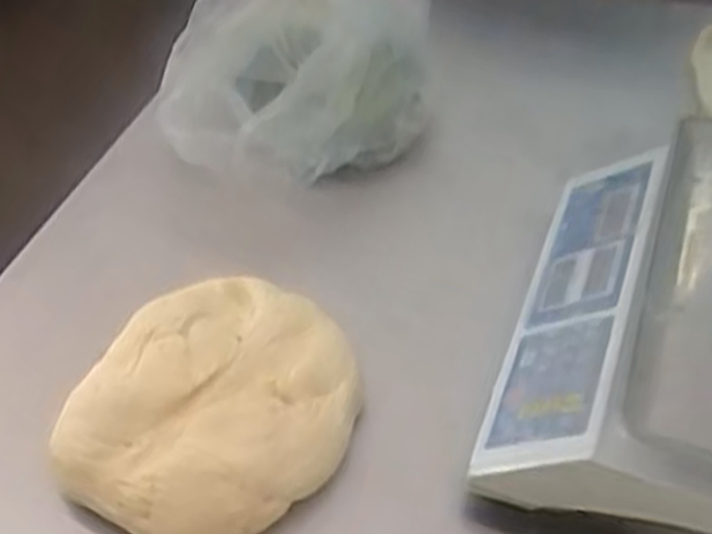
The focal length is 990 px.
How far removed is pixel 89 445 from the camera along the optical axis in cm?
67.9

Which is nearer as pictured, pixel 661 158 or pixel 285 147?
pixel 661 158

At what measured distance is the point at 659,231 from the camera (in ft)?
2.435

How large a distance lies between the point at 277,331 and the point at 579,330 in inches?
8.56

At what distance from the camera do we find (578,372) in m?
0.687

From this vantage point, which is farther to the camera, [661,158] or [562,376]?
[661,158]

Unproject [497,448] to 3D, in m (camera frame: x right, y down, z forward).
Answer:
(0.093, 0.120, 0.681)

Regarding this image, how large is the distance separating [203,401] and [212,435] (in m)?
0.029

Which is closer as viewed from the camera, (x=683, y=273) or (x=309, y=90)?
(x=683, y=273)

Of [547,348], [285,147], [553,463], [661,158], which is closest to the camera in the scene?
[553,463]

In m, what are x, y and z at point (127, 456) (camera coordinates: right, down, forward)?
(-0.155, 0.129, 0.671)

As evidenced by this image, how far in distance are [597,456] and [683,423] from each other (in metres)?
0.054

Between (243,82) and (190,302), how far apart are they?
0.352 m

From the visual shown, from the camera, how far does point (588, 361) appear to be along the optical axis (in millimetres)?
690

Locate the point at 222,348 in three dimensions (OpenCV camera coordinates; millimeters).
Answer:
(-99, 60, 729)

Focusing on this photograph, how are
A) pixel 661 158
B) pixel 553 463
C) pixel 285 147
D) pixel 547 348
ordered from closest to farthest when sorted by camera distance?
pixel 553 463 → pixel 547 348 → pixel 661 158 → pixel 285 147

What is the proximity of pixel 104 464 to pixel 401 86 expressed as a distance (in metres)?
0.479

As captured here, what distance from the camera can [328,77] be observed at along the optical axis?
0.952 m

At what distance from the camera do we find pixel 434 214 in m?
0.902

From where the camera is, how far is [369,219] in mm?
918

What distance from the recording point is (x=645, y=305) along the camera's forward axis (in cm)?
69.5

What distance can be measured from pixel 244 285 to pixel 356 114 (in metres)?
0.249

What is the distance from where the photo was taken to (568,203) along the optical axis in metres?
0.867
